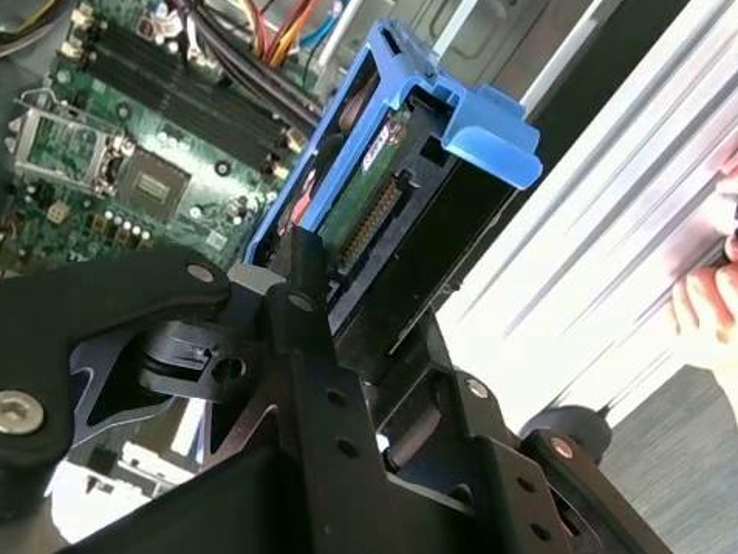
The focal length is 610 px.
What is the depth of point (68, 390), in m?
0.074
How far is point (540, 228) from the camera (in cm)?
44.3
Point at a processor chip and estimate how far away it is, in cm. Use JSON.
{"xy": [150, 181], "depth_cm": 43.1}
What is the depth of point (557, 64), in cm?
23.5
